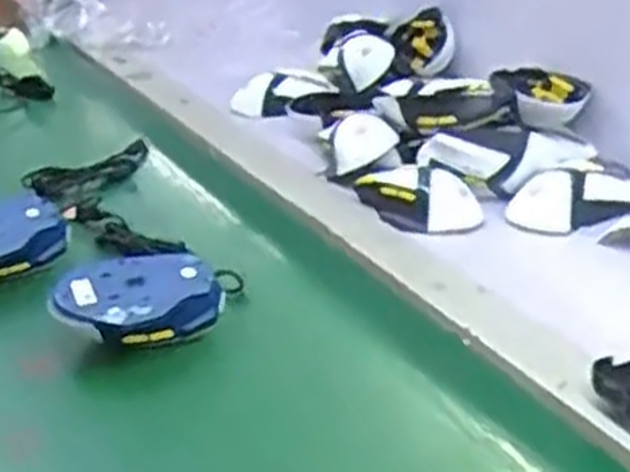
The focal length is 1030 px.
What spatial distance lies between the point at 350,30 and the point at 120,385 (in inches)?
25.15

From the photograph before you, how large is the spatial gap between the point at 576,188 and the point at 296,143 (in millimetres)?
334

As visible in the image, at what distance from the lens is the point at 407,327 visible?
2.423 feet

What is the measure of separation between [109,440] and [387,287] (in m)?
0.24

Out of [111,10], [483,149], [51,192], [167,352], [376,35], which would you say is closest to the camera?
[167,352]

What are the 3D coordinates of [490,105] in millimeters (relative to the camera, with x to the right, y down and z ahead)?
(163, -121, 967)

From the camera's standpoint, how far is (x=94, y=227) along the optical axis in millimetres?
912

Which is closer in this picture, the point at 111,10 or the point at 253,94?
the point at 253,94

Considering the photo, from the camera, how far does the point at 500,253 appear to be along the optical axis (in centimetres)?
83.5

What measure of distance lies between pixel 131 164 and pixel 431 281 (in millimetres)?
425

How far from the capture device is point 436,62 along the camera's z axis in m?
1.12

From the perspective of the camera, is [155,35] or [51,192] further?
[155,35]

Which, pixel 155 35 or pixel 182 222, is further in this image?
pixel 155 35

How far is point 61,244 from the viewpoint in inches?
33.65

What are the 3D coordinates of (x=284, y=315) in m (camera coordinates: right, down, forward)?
(-0.023, 0.061, 0.794)

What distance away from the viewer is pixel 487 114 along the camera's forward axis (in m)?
0.96

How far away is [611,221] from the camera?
34.21 inches

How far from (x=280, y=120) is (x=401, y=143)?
0.731 ft

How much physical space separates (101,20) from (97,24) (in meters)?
0.03

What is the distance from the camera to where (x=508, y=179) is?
35.76 inches

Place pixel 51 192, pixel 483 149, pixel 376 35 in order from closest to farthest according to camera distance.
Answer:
pixel 483 149
pixel 51 192
pixel 376 35

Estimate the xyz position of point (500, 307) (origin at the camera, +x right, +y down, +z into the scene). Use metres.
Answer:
(0.136, 0.052, 0.762)

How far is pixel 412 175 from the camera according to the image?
35.49 inches
